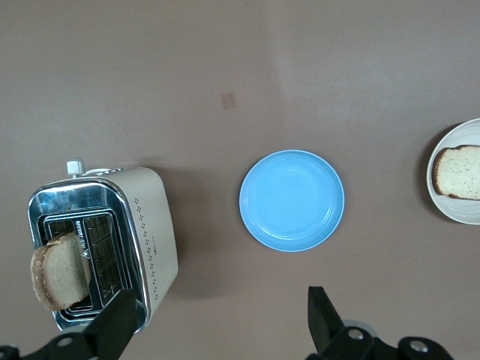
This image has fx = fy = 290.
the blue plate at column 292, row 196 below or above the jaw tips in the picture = Above.
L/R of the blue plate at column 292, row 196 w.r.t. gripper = Right.
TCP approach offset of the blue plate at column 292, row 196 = 0.405 m.
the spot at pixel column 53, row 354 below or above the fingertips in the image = Below.
